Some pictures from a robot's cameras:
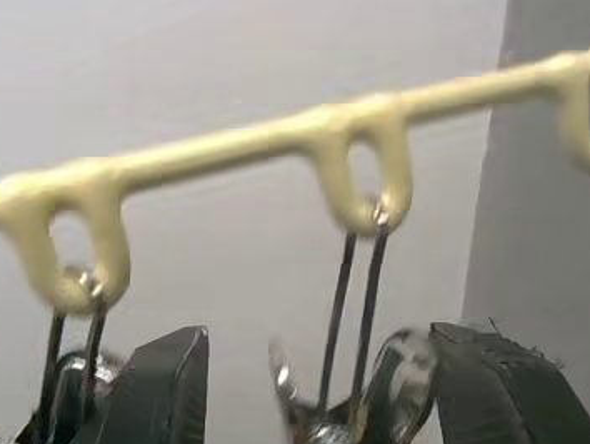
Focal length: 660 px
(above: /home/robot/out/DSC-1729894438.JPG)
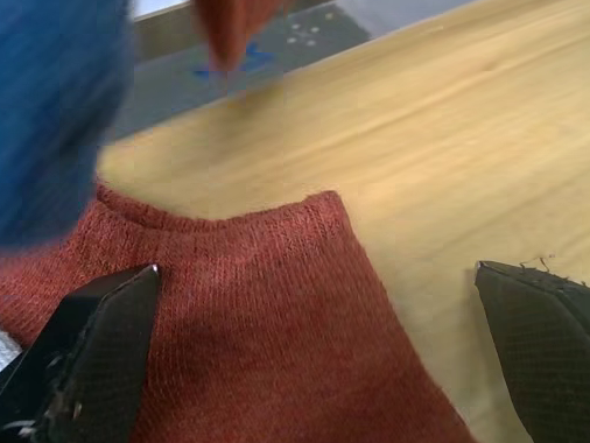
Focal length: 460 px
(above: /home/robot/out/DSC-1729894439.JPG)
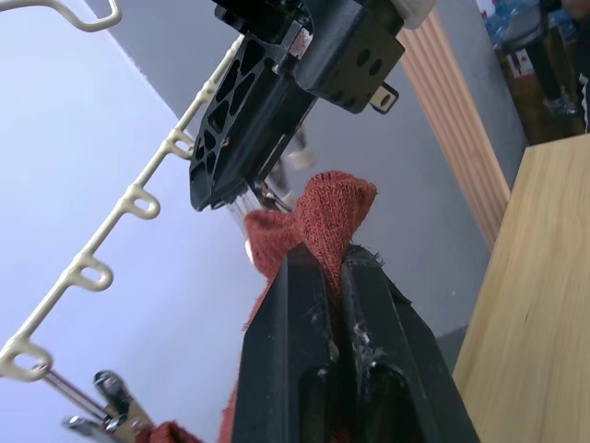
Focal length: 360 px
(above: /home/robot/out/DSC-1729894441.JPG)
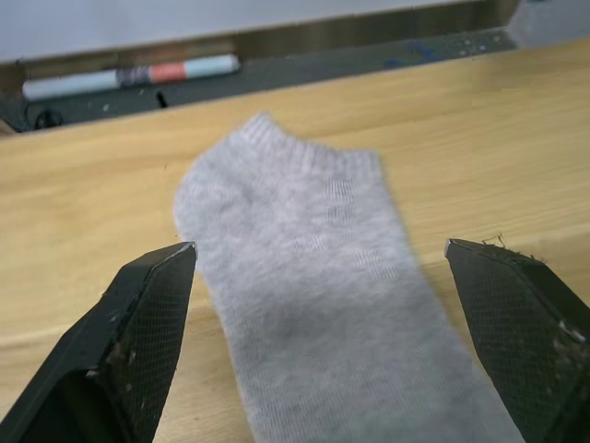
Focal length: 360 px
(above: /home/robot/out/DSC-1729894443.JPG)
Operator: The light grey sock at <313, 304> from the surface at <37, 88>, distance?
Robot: Approximately 119.0 cm
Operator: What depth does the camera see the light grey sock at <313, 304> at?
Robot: Approximately 14.2 cm
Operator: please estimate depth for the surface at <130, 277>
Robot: Approximately 7.4 cm
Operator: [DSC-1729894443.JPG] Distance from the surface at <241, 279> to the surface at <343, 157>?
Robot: Approximately 7.3 cm
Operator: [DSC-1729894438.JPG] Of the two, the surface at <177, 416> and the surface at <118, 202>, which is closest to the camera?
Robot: The surface at <177, 416>
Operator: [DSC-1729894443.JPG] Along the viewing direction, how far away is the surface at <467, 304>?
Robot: Approximately 9.4 cm
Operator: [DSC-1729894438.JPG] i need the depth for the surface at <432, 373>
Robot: Approximately 8.4 cm
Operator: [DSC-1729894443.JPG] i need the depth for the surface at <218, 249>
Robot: Approximately 15.5 cm
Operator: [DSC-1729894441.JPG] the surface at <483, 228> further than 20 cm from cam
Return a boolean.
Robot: True
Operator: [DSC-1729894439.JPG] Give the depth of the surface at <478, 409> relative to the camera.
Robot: Approximately 9.1 cm
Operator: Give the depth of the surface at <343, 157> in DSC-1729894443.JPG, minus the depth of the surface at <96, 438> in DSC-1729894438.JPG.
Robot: 10.1 cm
